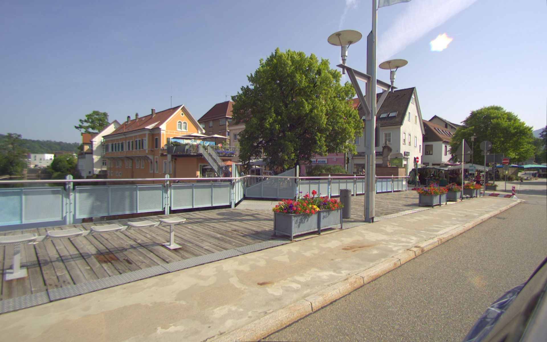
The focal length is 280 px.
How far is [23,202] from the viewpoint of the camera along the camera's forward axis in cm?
591

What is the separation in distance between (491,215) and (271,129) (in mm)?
21552

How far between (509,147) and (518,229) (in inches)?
1341

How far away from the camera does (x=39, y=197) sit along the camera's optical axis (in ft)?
20.0

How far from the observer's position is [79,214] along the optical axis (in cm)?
657

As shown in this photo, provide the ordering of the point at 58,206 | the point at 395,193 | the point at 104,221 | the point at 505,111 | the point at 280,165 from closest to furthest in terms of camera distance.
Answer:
the point at 58,206 < the point at 104,221 < the point at 395,193 < the point at 280,165 < the point at 505,111

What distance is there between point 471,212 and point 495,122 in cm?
3179

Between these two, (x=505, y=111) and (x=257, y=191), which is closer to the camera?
(x=257, y=191)

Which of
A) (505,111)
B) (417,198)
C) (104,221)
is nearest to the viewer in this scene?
(104,221)

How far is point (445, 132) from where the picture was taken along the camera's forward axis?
49.4 meters

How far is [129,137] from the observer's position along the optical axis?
52188 millimetres

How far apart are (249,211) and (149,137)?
1726 inches

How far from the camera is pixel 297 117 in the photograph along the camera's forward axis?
26904mm

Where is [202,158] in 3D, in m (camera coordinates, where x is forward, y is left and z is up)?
(39.01, 9.26, 1.29)

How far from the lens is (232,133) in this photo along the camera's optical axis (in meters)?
61.1

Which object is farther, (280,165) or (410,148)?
(410,148)

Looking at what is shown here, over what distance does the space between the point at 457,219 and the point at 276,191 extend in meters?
6.30

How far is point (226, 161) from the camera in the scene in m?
38.1

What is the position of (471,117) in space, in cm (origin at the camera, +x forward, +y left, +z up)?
(3687, -2632, 632)

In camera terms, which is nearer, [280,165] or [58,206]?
[58,206]

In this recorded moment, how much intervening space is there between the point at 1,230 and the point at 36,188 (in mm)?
944

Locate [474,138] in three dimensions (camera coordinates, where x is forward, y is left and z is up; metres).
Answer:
(32.61, -23.59, 3.22)

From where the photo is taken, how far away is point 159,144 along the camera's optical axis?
151 feet
